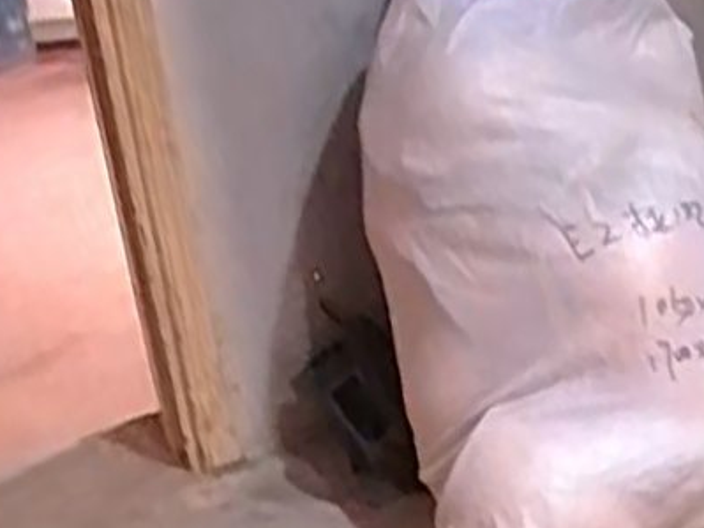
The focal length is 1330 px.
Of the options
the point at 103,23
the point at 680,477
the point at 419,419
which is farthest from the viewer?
the point at 103,23

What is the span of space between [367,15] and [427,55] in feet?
1.014

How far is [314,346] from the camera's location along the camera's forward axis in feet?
7.170

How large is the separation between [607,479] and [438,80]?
0.515 metres

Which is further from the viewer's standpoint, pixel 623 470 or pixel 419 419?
pixel 419 419

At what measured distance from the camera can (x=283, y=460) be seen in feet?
7.204

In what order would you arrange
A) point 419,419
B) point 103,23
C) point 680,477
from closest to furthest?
point 680,477 < point 419,419 < point 103,23

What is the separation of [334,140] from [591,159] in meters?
0.645

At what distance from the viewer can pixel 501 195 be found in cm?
164.2

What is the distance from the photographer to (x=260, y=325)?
2209mm

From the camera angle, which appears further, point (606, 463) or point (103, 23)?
point (103, 23)

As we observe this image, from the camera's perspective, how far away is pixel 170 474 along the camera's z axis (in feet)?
7.243

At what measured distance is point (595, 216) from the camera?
152.9 centimetres

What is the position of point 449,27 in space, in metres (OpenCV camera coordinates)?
(0.124, -0.301, 1.699)

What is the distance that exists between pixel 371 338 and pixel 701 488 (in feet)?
2.288

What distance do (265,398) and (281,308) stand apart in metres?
0.151

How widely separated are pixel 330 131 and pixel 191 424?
58.4cm

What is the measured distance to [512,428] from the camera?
60.97 inches

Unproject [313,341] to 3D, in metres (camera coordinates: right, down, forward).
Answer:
(-0.064, 0.128, 2.199)

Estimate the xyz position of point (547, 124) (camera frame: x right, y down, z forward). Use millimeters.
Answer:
(228, -162, 1544)

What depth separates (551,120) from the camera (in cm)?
155.1

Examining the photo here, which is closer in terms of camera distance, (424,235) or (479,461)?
(479,461)

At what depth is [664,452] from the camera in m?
1.518
